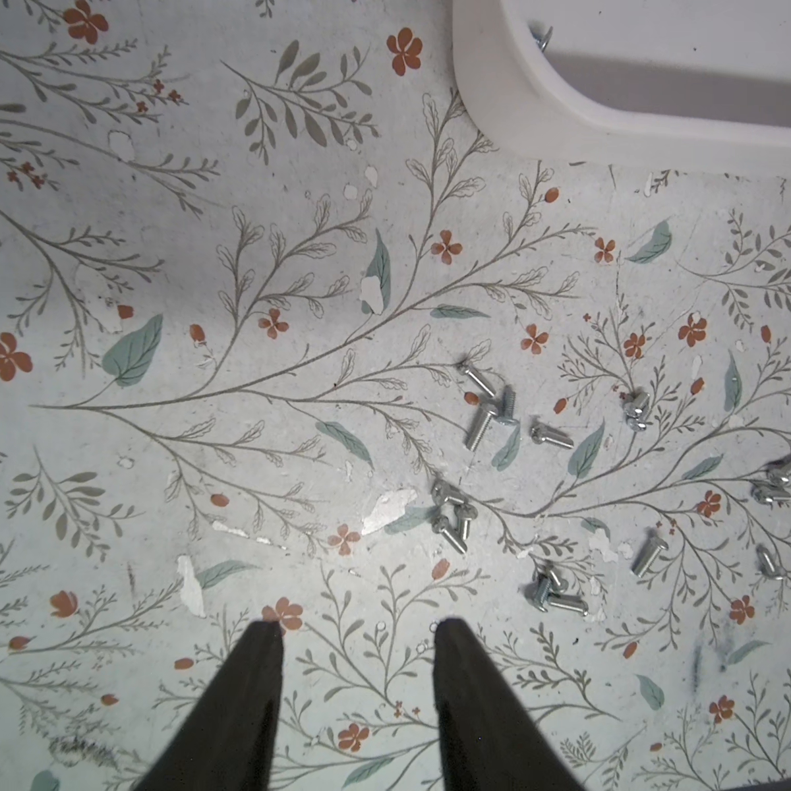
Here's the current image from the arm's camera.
In this picture, the pin-like screw at 486,413 is left of the gripper or right?
Right

Tell me how much farther the gripper must advance to line up with the pin-like screw at 486,413. Report lengths in centimeters.
About 12.9 cm

